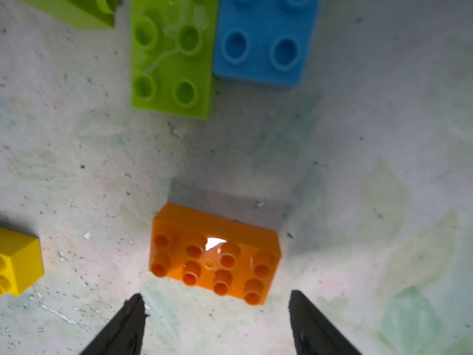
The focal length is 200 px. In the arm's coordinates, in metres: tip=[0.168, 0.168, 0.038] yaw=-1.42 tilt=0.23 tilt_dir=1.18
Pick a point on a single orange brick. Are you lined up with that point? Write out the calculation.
Single orange brick: at (214, 263)
Going straight down, the gripper lands at: (216, 287)
Gap right in the image: about -0.001 m
Gap up in the image: about 0.011 m
Image right, in the arm's axes = (cos(yaw), sin(yaw)) = (cos(-1.42), sin(-1.42)) = (0.150, -0.989)
Image up, in the arm's axes = (-sin(yaw), cos(yaw)) = (0.989, 0.150)
Move = gap right * image right + gap up * image up = -0.001 * (0.150, -0.989) + 0.011 * (0.989, 0.150) = (0.011, 0.003) m
Target = tip + move = (0.168, 0.168) + (0.011, 0.003) = (0.179, 0.171) m
Distance to move = sqrt(0.011^2 + 0.003^2) = 0.011 m
Lined up (within 0.02 m)? 0.011 < 0.02, so yes
